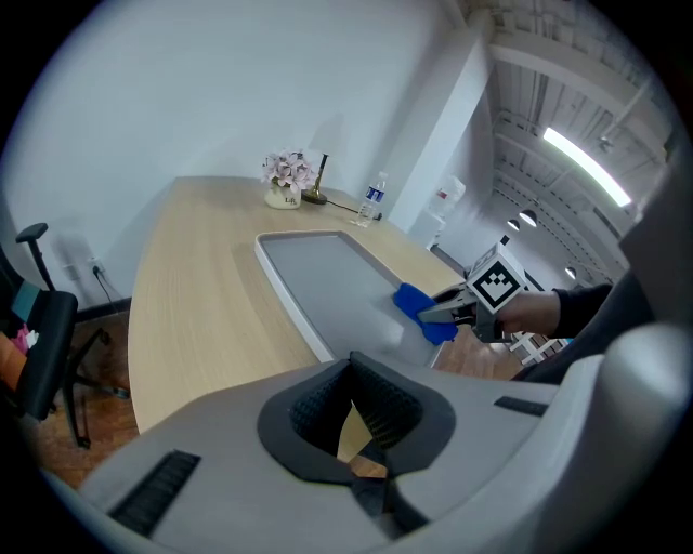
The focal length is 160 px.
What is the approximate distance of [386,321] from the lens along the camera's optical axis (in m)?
0.29

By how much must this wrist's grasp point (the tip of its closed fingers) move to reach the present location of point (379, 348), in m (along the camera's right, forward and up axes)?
(0.041, 0.128, -0.061)

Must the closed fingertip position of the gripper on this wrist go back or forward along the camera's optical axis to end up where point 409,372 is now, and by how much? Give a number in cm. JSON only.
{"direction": "back", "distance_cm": 3.4}

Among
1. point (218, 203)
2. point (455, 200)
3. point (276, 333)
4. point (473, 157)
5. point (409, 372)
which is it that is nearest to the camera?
point (409, 372)

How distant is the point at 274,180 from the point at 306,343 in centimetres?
47.4

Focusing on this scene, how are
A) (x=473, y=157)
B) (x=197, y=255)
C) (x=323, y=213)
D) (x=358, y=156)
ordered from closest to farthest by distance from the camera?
(x=197, y=255) → (x=323, y=213) → (x=358, y=156) → (x=473, y=157)

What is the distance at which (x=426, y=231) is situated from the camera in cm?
169.8

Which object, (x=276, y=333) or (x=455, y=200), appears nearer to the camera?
(x=276, y=333)

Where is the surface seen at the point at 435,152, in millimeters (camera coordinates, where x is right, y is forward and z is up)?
(700, 1026, 988)

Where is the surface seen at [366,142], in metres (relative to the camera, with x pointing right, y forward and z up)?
(0.126, 0.930, 0.913)

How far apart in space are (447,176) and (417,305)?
1852 millimetres

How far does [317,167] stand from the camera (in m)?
0.87

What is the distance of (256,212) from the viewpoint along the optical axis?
437 millimetres

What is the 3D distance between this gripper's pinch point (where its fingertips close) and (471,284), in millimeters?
204

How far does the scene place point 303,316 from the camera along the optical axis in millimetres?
210

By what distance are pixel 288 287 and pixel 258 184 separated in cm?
65.7

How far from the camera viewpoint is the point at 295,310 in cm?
22.0

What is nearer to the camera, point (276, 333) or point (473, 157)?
point (276, 333)

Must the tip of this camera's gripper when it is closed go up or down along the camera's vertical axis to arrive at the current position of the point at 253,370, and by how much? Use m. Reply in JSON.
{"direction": "down", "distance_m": 0.059}

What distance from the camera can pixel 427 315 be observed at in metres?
0.29

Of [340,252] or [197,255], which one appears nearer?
[197,255]

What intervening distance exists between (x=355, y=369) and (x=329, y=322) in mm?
150

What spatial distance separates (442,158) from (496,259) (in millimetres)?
1504

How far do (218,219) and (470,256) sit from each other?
5.13m

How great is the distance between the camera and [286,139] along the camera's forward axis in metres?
0.65

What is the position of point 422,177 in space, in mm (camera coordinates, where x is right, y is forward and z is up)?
(618, 1163, 808)

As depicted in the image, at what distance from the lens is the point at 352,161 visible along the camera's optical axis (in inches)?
38.81
